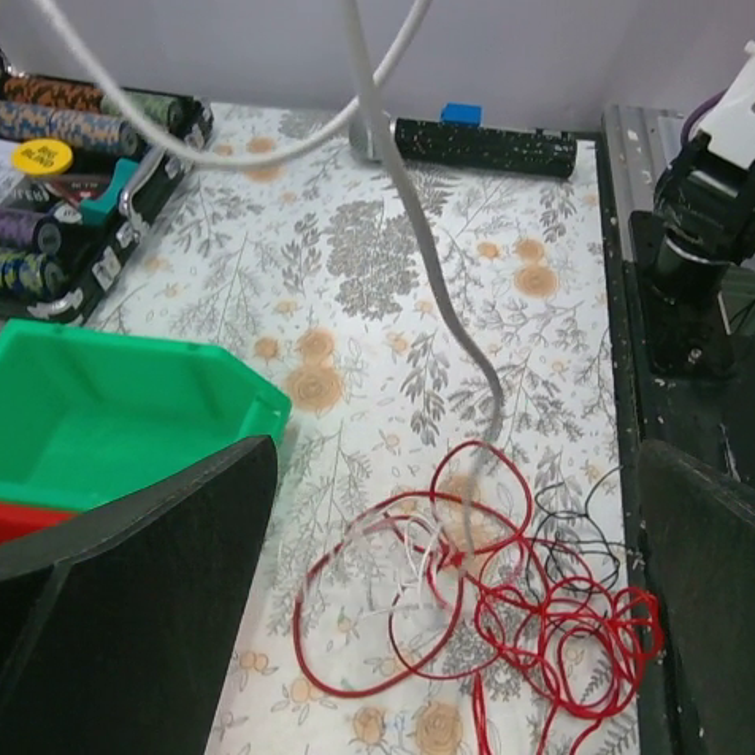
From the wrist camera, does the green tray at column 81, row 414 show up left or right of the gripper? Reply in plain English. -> My answer: left.
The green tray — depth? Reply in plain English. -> About 44.8 centimetres from the camera.
